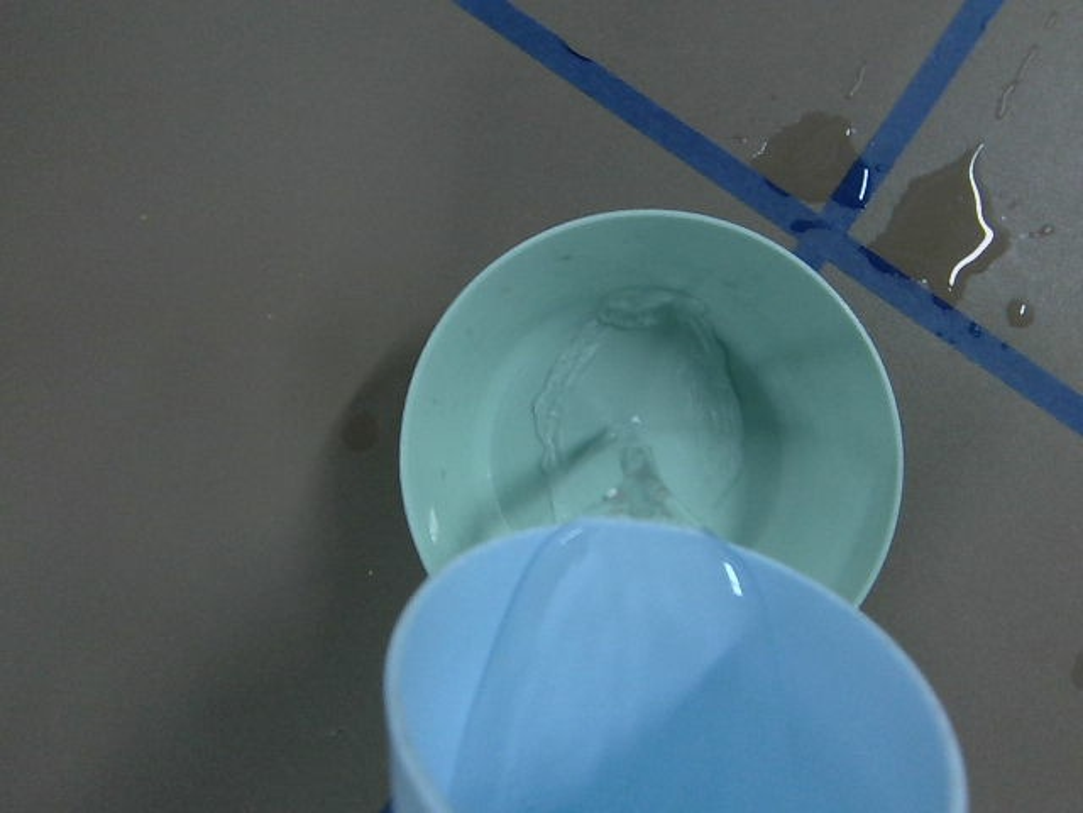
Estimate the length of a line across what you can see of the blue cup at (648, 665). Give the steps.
Real span ≈ 9.5 cm
Opposite edges: (386, 665), (912, 665)
Span in pixels = 912 - 386 = 526 px
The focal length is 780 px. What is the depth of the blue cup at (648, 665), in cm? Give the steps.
Distance = focal length · real span / span in pixels = 780 · 9.5 / 526 = 14.1 cm
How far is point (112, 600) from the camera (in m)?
0.24
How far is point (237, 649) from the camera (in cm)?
23.5
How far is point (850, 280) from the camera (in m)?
0.23
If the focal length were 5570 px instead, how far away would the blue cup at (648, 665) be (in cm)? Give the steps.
Distance = focal length · real span / span in pixels = 5570 · 9.5 / 526 = 100.6 cm
